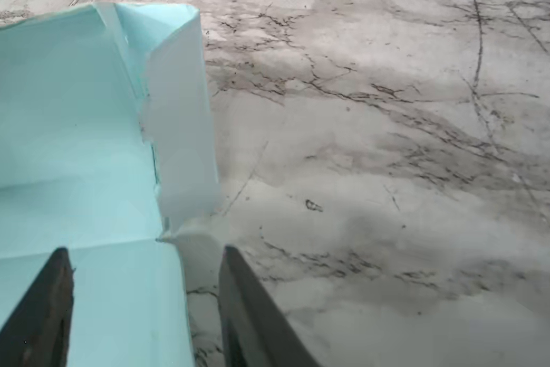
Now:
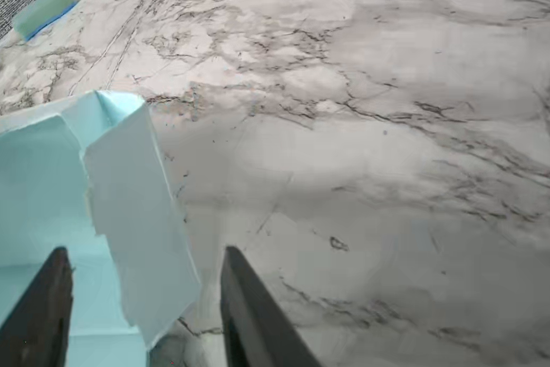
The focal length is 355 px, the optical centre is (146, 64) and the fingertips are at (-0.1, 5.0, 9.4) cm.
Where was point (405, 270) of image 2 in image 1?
[372, 226]
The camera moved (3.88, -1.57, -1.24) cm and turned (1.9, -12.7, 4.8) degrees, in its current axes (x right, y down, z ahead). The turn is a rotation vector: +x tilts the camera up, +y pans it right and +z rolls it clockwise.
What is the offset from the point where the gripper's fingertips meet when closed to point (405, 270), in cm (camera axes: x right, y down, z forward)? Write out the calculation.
Match in image 1: (372, 226)
Lens distortion: small
Corrected for the turn = (372, 226) rotated by (-1.9, 12.7, -4.8) degrees = (527, 248)
Parallax in x = 527 - 405 = 122 px
Pixels from centre = 527 - 146 = 381 px
Depth = (focal length * move right - pixels from centre * move ahead) / parallax = (355 * 3.88 - 381 * (-1.24)) / 122 = (1377.4 - (-472.44)) / 122 = 1849.84 / 122 = 15.2 cm
Right of the camera: about 11.1 cm
Down from the camera: about 8.3 cm
Offset = (right, down, depth) - fingertips = (11.1, 8.3, 15.2) - (-0.1, 5.0, 9.4) = (11.2, 3.3, 5.8) cm
Is that point where the fingertips would close? no
